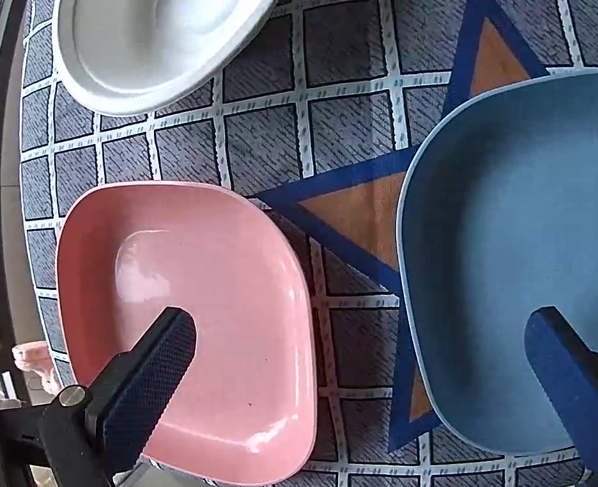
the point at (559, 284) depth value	13 cm
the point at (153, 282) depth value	18 cm
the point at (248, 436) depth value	17 cm
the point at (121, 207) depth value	16 cm
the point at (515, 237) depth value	13 cm
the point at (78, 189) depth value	19 cm
